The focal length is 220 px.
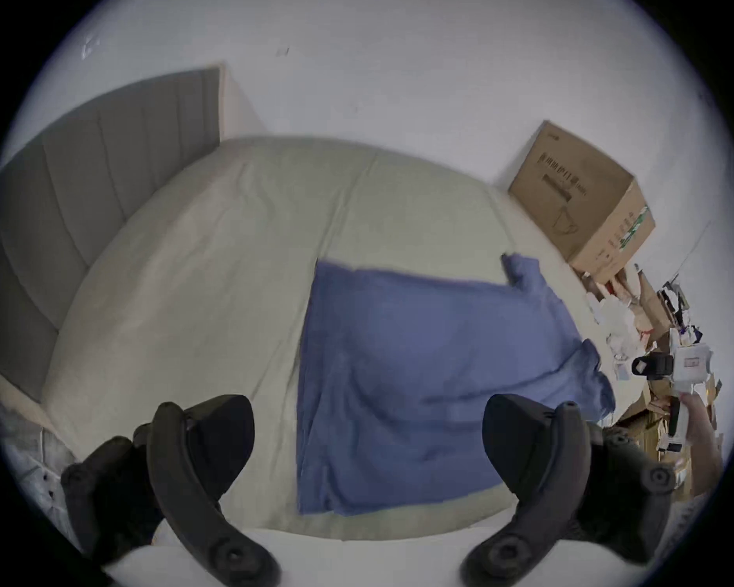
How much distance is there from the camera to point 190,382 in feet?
0.651

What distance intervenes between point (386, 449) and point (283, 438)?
4.46 inches

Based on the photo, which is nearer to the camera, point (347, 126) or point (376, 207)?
point (376, 207)

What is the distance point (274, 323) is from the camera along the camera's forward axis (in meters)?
0.273

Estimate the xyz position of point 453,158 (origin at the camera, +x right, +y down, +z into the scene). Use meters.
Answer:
(0.422, -0.665, 0.915)

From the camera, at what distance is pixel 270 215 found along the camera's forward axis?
0.405 metres

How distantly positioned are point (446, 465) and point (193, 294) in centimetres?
41.3

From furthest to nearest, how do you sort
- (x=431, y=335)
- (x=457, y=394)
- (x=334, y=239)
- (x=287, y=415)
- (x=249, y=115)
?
(x=249, y=115), (x=334, y=239), (x=431, y=335), (x=457, y=394), (x=287, y=415)

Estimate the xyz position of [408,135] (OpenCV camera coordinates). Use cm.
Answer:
(18.4, -71.2, 83.0)

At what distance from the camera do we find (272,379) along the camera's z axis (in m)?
0.230

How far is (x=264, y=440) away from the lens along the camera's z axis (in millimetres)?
188

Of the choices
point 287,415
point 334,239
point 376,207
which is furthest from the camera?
point 376,207

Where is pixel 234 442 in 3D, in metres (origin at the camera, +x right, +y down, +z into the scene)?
(-0.051, 0.057, 0.063)

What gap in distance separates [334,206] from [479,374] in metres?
0.429

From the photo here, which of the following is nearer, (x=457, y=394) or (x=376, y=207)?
(x=457, y=394)

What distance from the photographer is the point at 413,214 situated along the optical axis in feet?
1.698

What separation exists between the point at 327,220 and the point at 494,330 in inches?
14.84

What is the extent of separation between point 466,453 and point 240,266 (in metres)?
0.418

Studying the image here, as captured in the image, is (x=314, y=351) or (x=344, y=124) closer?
(x=314, y=351)

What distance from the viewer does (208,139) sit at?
592 mm

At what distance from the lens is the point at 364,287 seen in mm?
341

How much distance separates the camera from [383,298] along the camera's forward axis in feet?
1.101

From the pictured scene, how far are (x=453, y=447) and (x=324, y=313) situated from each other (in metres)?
0.244
